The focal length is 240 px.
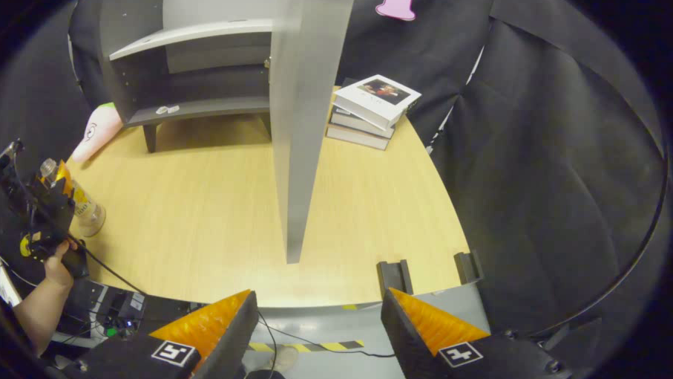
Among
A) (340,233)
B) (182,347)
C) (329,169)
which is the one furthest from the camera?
(329,169)

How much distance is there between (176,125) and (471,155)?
3.719 ft

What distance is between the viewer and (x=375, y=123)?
525 mm

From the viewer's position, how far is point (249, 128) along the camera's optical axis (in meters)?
0.551

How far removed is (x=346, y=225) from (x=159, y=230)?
0.350 m

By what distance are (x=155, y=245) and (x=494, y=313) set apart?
1.407m

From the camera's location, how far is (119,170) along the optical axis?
1.329ft

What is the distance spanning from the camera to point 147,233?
0.332m

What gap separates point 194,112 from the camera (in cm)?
39.1

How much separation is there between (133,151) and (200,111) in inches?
10.59

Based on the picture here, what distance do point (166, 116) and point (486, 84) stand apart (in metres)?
1.108

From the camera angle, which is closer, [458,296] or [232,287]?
[232,287]

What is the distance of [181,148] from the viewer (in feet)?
1.564

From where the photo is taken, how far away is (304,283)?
0.338 meters

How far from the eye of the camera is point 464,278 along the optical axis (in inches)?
14.10

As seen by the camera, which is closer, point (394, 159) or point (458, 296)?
point (394, 159)

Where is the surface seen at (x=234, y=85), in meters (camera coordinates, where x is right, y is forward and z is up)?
(-0.234, 0.476, 0.284)

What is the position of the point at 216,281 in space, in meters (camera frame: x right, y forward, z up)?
(-0.186, 0.312, -0.160)

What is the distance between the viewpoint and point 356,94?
1.776 ft

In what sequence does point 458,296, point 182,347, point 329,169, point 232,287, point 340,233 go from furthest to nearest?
point 458,296
point 329,169
point 340,233
point 232,287
point 182,347

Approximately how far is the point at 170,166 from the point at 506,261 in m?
1.270

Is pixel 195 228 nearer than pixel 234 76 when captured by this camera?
Yes

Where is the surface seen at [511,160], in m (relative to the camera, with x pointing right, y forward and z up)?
(0.699, 0.758, 0.146)
